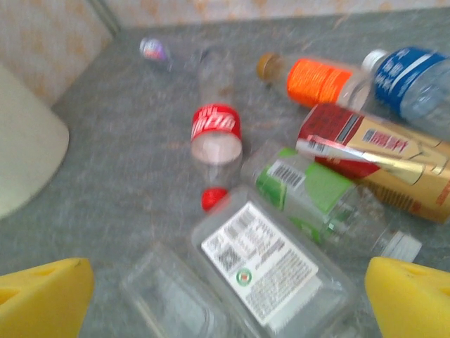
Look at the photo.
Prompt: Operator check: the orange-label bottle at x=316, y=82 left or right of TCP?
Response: right

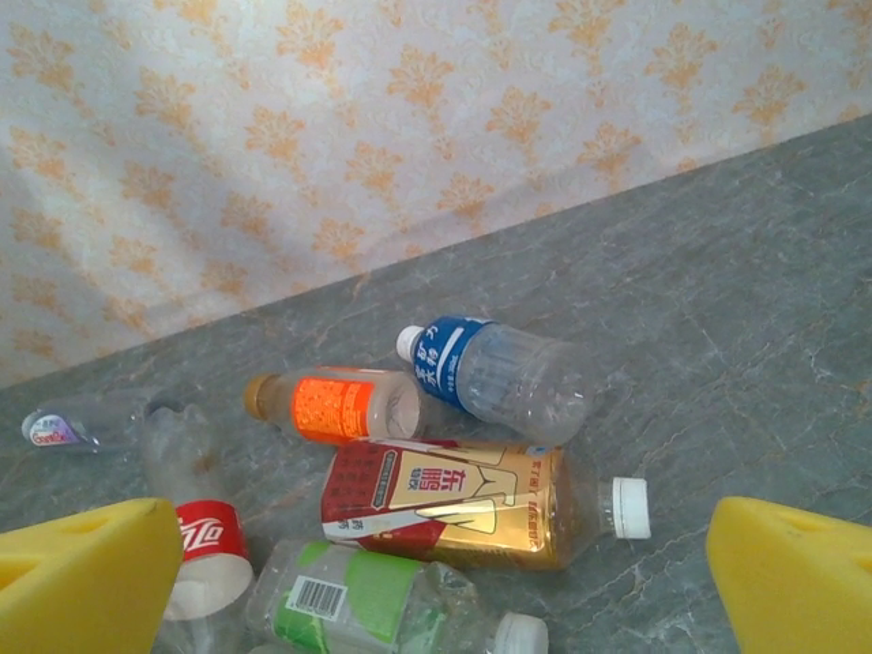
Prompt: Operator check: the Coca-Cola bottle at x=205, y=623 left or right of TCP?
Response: left

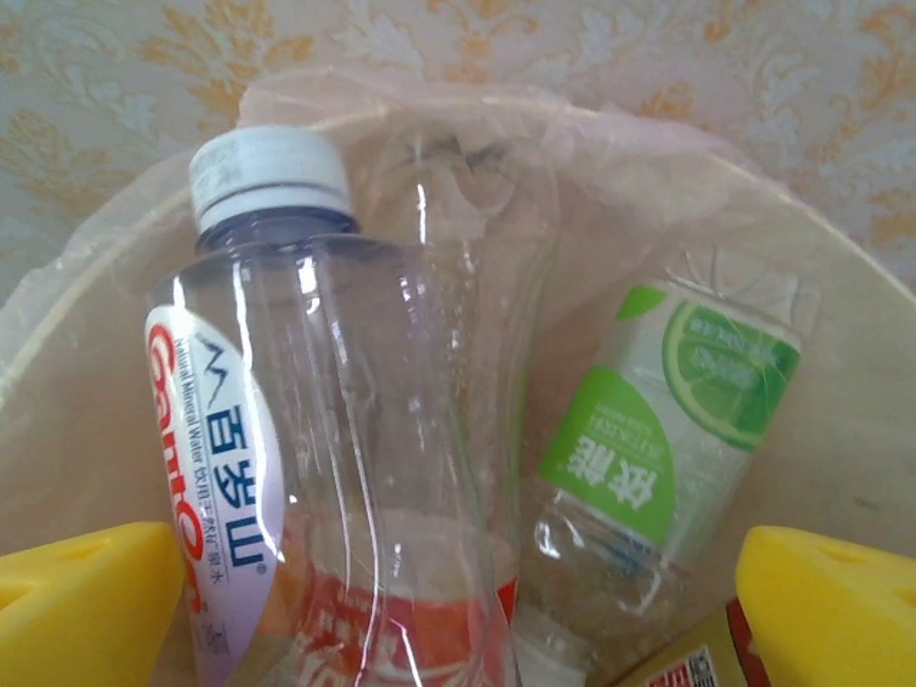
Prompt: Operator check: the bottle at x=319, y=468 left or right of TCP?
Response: left

